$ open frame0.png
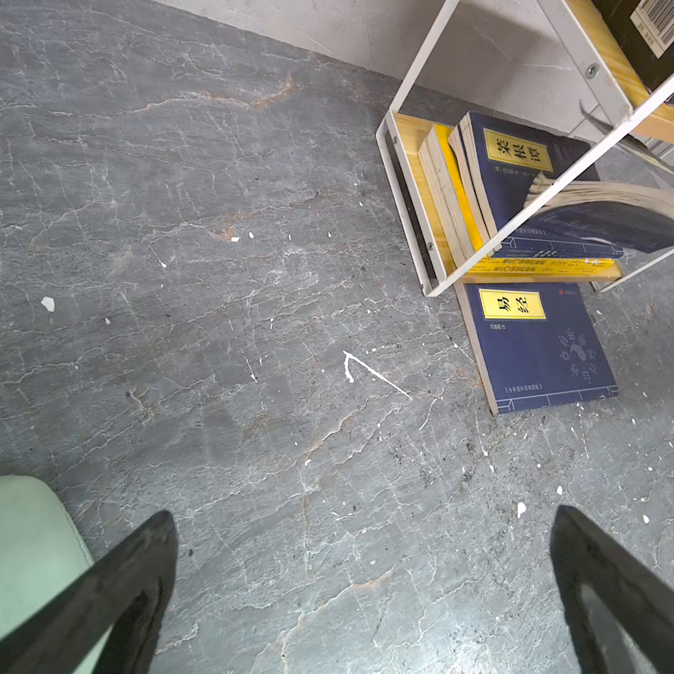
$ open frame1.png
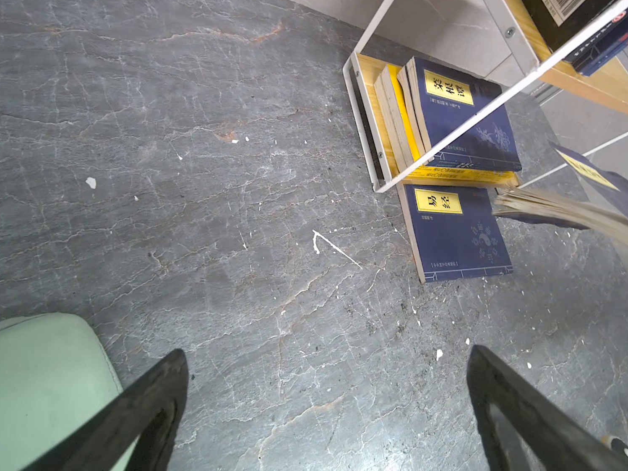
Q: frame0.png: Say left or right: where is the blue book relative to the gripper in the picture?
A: Right
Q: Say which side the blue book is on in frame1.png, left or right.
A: Right
